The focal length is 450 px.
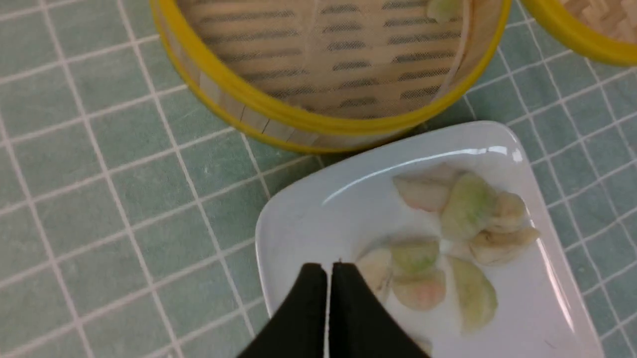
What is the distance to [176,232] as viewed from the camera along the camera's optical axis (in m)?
0.311

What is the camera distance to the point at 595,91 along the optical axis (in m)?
0.429

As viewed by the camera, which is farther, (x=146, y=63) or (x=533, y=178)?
(x=533, y=178)

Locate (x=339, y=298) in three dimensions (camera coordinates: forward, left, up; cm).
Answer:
(9.7, -0.4, -2.5)

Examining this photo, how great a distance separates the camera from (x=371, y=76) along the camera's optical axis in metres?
0.339

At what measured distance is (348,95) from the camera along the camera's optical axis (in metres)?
0.332

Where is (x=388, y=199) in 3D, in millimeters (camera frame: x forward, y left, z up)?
(347, -53, -12)

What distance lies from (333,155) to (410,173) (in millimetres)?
62

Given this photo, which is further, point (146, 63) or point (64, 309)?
point (146, 63)

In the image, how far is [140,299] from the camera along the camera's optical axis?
0.299 m

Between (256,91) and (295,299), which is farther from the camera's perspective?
(256,91)

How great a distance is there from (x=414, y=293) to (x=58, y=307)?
0.241m

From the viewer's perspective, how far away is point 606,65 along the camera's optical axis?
17.23 inches

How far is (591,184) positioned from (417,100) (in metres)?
0.196

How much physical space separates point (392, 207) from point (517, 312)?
0.133 metres

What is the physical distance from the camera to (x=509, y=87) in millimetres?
402

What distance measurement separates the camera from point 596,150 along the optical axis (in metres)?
0.417

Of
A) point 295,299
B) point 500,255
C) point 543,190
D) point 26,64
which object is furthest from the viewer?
point 543,190

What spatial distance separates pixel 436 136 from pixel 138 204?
0.226 m

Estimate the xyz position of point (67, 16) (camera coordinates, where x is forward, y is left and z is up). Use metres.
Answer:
(0.314, 0.176, 0.117)

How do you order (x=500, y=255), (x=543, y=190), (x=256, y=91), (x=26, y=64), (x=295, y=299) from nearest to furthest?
(x=295, y=299) < (x=256, y=91) < (x=26, y=64) < (x=500, y=255) < (x=543, y=190)

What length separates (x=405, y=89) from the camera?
0.342m

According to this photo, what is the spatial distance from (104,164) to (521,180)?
12.50 inches
